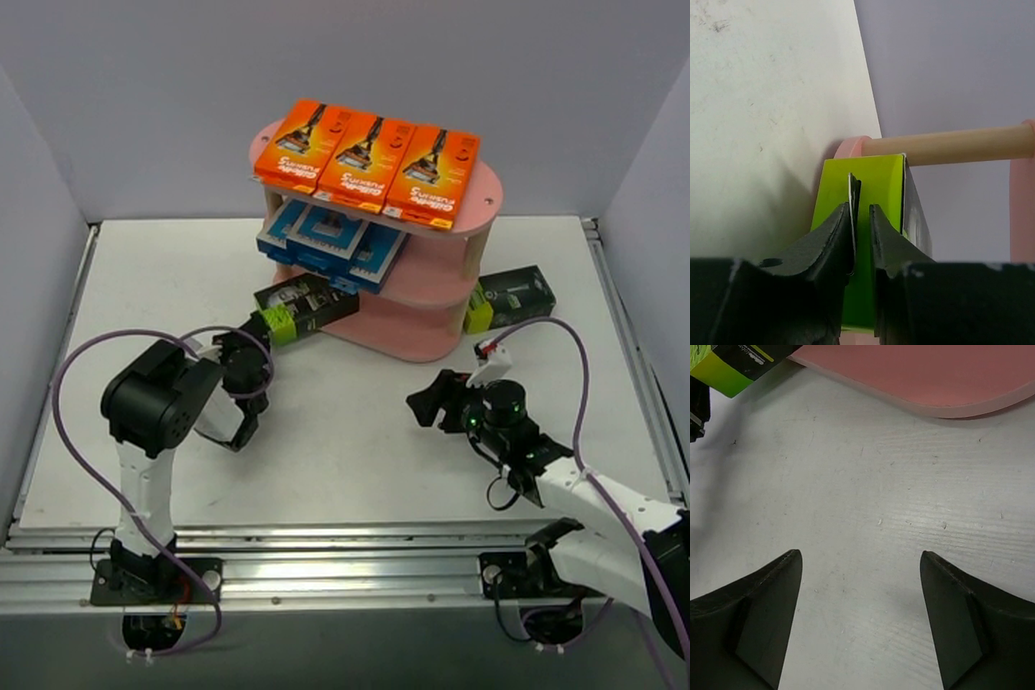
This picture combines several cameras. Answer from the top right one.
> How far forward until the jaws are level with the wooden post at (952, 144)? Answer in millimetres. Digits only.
99
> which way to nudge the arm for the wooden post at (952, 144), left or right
right
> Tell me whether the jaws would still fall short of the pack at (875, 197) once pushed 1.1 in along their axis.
no
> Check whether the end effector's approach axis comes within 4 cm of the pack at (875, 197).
yes
